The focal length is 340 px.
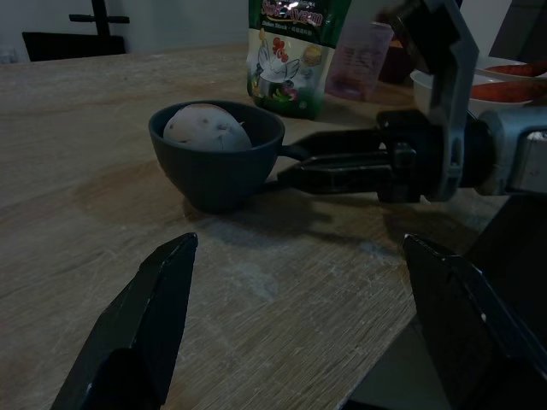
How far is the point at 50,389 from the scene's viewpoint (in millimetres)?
150

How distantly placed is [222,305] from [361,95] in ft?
1.488

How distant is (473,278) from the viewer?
0.255 feet

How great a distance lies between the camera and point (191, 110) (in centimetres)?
24.3

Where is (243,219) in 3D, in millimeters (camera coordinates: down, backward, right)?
(17, -265, -27)

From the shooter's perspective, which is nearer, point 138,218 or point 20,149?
point 138,218

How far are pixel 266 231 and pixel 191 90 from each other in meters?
0.343

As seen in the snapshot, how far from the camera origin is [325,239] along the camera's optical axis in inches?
9.99

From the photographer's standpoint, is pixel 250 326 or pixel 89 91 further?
pixel 89 91

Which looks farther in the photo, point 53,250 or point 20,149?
point 20,149

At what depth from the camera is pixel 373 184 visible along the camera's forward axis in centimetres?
21.8

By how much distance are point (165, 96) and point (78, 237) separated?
1.010 feet

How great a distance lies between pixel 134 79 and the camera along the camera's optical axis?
0.539 metres

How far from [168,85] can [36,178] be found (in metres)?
0.289

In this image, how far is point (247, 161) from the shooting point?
0.732 feet

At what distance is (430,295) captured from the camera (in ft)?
0.294

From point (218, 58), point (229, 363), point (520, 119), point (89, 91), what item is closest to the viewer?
point (229, 363)

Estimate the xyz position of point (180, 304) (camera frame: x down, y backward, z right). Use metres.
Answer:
(0.029, -0.091, -0.026)

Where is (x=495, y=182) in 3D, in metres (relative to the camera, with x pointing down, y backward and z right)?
(-0.009, -0.222, 0.140)

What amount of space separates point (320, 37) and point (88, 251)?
1.131 feet

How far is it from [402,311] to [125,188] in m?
0.232

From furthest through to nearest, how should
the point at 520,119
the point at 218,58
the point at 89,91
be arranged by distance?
the point at 218,58 → the point at 89,91 → the point at 520,119

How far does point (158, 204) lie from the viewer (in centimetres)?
27.1
